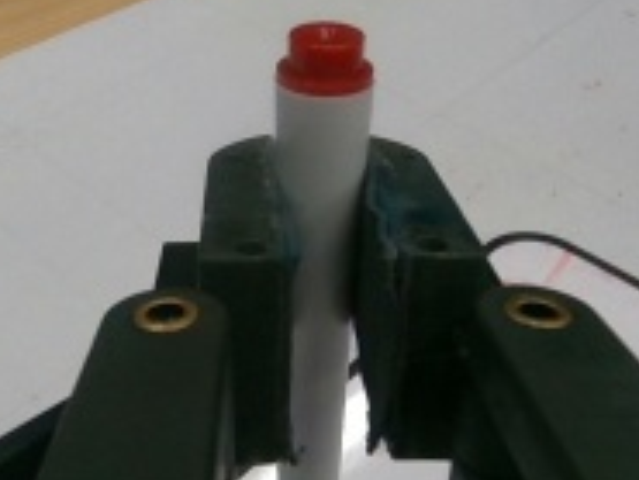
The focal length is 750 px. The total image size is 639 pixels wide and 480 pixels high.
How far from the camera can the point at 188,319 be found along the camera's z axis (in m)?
0.08

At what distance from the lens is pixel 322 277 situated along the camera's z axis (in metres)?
0.10

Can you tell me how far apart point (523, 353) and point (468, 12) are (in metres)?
0.31

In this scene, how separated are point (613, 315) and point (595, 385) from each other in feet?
0.53

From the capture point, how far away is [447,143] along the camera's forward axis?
0.28 metres

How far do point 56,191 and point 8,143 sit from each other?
0.03 meters

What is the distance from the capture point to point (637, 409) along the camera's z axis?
66 millimetres

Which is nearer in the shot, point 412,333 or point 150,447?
point 150,447

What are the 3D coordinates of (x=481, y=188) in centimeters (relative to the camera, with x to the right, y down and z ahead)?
(5.5, -1.8, 26.0)

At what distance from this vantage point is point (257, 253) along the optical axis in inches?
3.33

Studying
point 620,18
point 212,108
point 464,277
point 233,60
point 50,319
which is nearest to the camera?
point 464,277

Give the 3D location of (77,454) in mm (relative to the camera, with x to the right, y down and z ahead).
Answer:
(-19, 17, 58)

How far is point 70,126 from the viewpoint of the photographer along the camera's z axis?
0.894 feet

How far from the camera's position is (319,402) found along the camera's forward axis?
0.11 m

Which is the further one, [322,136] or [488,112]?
[488,112]

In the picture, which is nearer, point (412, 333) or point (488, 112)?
point (412, 333)

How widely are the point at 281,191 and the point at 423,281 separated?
27 mm

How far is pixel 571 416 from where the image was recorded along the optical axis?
0.06 meters

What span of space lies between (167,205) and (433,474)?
12.2 cm

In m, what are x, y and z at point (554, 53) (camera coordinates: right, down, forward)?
(0.101, -0.081, 0.333)

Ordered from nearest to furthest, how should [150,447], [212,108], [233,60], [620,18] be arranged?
[150,447], [212,108], [233,60], [620,18]

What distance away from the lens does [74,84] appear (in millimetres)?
293
